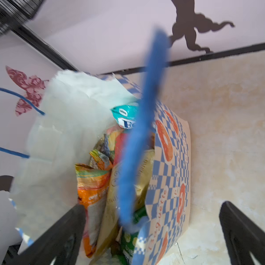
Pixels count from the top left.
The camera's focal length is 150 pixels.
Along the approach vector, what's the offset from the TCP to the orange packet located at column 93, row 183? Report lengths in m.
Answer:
0.122 metres
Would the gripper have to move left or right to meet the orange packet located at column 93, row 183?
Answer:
left
